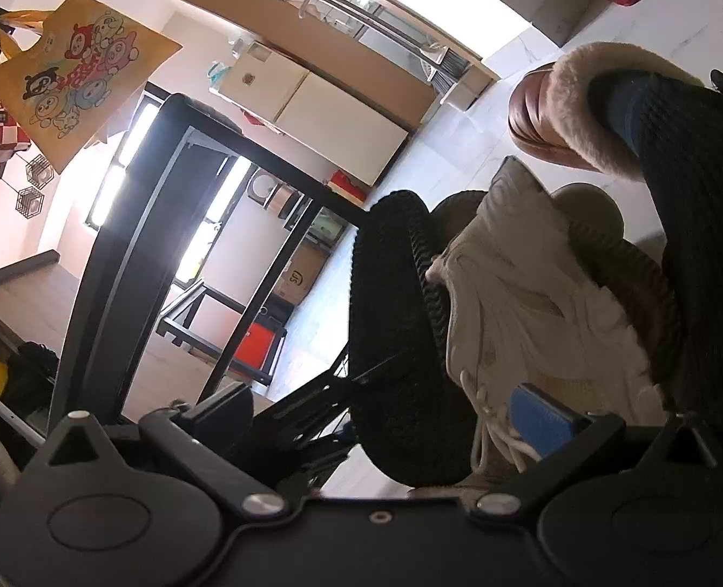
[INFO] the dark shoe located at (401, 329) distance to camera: 33.9 centimetres
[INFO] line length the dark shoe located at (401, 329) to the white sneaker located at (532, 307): 15.0 centimetres
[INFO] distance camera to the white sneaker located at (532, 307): 20.2 centimetres
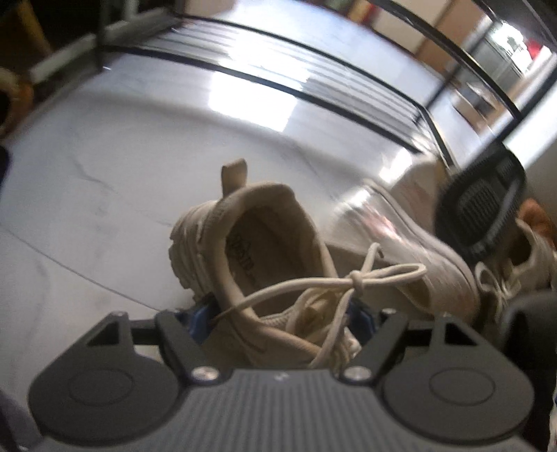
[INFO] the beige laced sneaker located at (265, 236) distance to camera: 14.1 centimetres
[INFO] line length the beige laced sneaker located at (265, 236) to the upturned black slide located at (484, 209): 32.7 centimetres
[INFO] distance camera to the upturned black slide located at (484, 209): 27.8 centimetres
